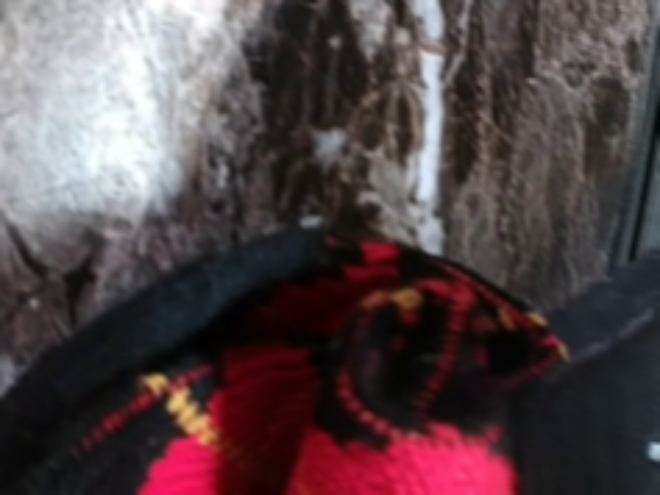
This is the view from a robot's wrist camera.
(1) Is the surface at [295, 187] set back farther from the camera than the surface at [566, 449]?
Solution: Yes
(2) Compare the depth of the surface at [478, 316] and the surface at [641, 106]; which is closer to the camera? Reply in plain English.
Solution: The surface at [478, 316] is closest.
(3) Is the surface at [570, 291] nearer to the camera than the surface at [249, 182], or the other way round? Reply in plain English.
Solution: The surface at [249, 182] sits closer.
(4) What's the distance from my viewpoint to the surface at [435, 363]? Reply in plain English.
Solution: 6.4 cm from the camera.
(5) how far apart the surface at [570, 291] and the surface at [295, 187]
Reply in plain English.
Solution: Close to 8.4 cm.
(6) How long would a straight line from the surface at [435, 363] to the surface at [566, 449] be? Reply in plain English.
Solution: Somewhere around 1.7 cm.
